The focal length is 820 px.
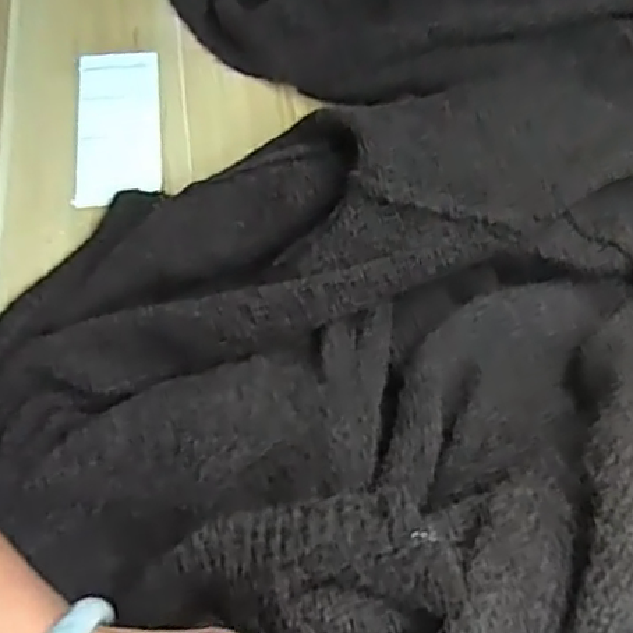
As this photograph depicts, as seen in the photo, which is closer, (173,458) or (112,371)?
(173,458)

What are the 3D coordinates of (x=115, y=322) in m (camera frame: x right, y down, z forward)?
(-0.147, 0.004, 0.612)

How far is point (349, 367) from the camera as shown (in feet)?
1.845

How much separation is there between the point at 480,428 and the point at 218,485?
0.550 ft

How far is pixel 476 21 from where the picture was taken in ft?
2.485

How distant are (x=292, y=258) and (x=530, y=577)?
11.90 inches

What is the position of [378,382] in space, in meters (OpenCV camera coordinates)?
(0.042, 0.044, 0.560)

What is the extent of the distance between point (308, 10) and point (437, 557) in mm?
586

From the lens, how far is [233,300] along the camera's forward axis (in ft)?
1.924

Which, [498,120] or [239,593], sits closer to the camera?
[239,593]

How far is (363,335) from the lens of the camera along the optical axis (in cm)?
59.0

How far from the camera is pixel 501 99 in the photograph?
2.019 feet

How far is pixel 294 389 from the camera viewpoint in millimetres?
568

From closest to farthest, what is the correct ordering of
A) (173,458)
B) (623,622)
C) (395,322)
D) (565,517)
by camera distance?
(623,622) → (565,517) → (173,458) → (395,322)

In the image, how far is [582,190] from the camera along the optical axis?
0.594m

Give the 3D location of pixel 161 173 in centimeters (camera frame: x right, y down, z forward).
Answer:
(-15.3, -14.2, 81.1)

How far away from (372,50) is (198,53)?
190mm

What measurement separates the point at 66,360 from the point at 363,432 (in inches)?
9.13

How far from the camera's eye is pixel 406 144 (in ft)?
1.907

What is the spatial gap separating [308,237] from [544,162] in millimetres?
183

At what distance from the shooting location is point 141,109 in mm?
785

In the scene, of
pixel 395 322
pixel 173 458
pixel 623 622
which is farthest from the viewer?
pixel 395 322

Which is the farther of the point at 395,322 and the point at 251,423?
the point at 395,322
